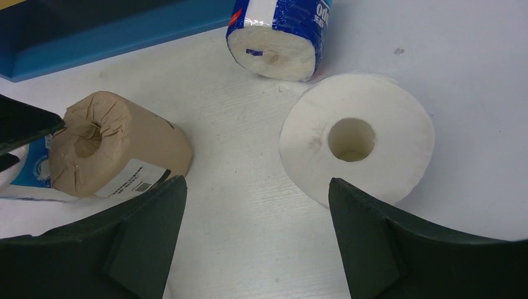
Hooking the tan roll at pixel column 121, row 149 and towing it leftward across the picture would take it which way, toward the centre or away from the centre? away from the centre
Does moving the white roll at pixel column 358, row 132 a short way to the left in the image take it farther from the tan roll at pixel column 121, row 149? no
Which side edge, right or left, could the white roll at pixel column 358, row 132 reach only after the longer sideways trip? left
